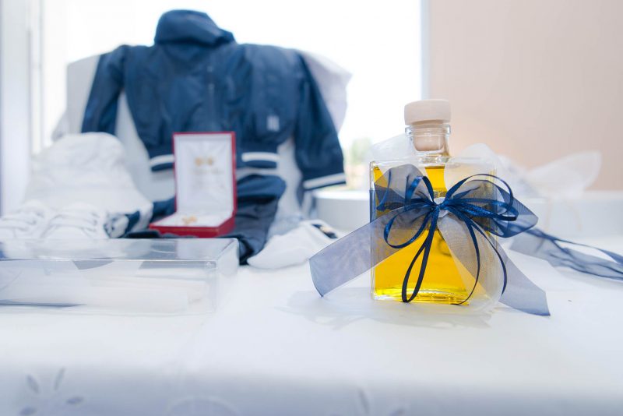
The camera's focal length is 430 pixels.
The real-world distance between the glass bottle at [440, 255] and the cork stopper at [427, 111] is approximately 9.0 cm.
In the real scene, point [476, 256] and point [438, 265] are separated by 2.3 cm, point to point.
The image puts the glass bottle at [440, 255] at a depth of 27.3 cm.
